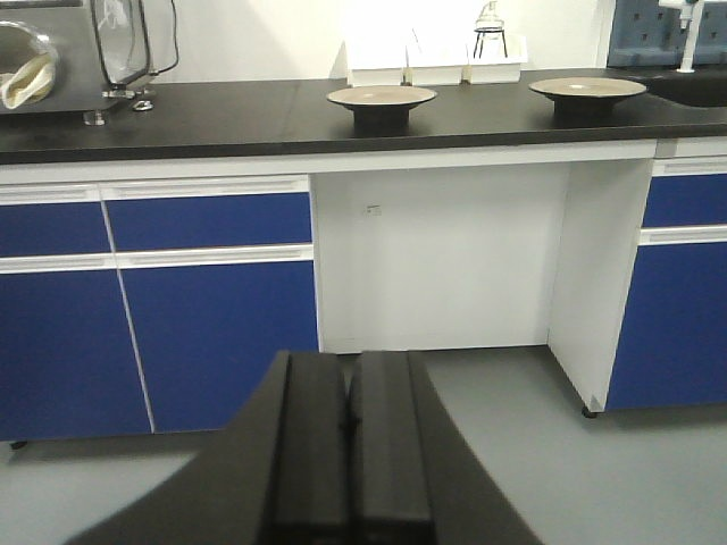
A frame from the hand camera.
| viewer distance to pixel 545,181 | 147 cm |
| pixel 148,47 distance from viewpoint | 152 cm |
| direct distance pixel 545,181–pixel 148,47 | 112 cm |
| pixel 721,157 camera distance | 108 cm |
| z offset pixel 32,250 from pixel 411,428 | 102 cm |
